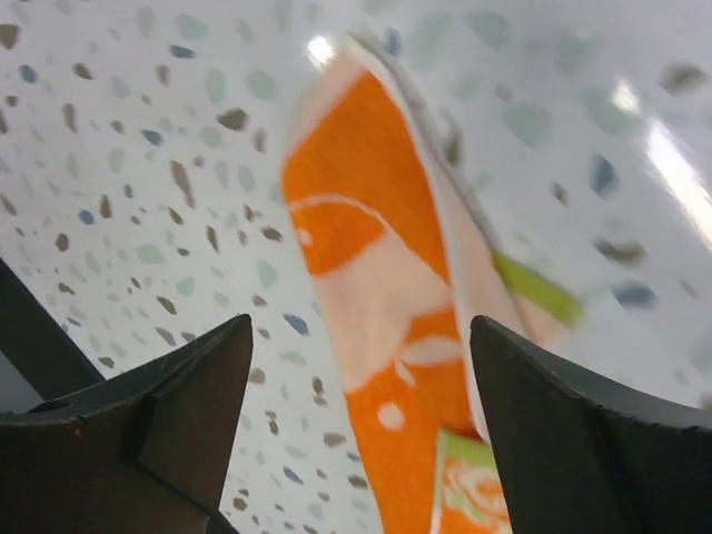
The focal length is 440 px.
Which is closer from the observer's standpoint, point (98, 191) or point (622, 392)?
point (622, 392)

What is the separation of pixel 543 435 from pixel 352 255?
159 millimetres

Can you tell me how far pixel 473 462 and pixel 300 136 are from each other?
0.203 metres

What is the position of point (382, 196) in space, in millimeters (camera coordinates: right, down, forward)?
(9, -39, 219)

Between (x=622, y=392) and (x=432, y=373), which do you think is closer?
(x=622, y=392)

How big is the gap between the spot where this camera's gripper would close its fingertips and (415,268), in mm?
89

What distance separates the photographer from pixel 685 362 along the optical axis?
199 millimetres

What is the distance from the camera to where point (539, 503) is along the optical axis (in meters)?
0.093

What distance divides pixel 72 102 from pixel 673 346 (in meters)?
0.376

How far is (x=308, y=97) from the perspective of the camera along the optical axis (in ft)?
0.717

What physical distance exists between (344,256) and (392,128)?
0.071m

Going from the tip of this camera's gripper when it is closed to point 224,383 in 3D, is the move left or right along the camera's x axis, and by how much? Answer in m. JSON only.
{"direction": "left", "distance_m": 0.037}

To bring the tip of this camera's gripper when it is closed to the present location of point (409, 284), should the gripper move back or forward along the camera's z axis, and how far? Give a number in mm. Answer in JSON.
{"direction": "forward", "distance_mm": 88}

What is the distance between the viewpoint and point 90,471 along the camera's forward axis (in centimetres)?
6.2

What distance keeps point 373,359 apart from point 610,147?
16.4 centimetres

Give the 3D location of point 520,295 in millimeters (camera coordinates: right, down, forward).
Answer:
(77, 11, 216)

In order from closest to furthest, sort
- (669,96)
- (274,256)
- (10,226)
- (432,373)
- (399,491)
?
(669,96) → (432,373) → (274,256) → (399,491) → (10,226)

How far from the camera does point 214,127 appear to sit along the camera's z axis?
25.0 cm

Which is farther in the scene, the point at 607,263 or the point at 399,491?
the point at 399,491

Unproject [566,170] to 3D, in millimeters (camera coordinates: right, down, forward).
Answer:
(87, -45, 188)

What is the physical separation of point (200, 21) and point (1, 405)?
0.527 metres

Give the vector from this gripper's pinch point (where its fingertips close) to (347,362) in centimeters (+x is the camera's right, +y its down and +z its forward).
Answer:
(-0.9, 3.7, 12.2)

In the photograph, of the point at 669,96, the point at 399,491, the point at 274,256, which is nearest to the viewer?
the point at 669,96

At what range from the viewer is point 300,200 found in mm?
227

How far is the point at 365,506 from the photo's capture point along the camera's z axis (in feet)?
1.081

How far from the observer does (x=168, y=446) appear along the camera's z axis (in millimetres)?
86

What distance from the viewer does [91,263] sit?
346 millimetres
